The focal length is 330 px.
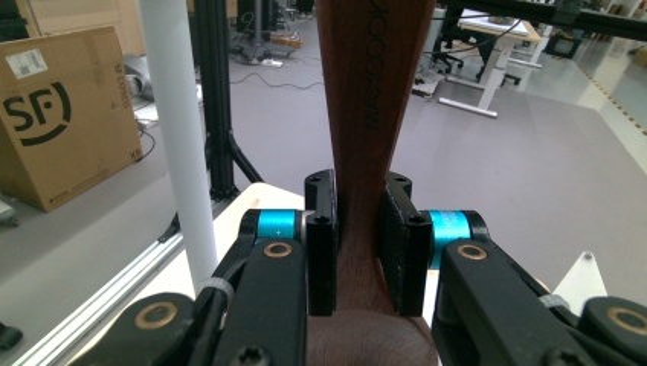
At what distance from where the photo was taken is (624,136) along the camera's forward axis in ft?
8.94

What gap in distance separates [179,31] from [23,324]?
4.228 ft

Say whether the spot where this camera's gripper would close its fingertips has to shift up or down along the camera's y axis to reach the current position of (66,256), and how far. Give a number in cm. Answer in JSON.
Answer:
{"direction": "down", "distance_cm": 26.1}

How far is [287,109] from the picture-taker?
238.5 cm

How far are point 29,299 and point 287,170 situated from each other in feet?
3.72

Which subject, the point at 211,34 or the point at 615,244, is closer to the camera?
the point at 211,34

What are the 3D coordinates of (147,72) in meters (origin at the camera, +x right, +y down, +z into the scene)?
(-1.107, -0.696, 2.065)

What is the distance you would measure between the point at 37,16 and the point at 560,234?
3166 mm

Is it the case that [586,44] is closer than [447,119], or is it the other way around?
[447,119]

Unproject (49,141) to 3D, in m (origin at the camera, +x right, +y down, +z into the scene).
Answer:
(-1.062, -0.164, 1.272)

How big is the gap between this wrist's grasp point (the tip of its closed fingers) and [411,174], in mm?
1837

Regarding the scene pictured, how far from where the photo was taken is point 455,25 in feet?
11.14

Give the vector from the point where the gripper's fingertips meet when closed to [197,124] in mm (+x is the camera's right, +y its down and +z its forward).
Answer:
(-73, -37, 53)

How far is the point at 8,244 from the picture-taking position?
3.978 ft

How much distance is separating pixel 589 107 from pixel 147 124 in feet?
12.84

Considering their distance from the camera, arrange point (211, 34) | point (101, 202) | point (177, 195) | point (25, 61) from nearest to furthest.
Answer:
point (177, 195) → point (211, 34) → point (25, 61) → point (101, 202)

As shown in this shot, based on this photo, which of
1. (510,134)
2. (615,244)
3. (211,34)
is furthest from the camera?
(510,134)

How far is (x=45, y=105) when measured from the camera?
1216 millimetres

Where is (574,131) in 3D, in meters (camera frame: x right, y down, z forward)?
(2.049, -0.420, 2.684)

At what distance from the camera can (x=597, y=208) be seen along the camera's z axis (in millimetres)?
1817

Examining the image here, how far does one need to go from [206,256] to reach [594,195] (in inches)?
93.37

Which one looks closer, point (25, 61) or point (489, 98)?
point (25, 61)

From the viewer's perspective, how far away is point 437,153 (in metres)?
2.12

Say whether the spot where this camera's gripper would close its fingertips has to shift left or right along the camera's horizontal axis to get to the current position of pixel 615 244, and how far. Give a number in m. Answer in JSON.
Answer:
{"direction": "right", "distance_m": 1.391}

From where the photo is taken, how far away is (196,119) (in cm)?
16.4

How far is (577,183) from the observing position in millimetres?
2008

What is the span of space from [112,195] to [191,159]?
1.58m
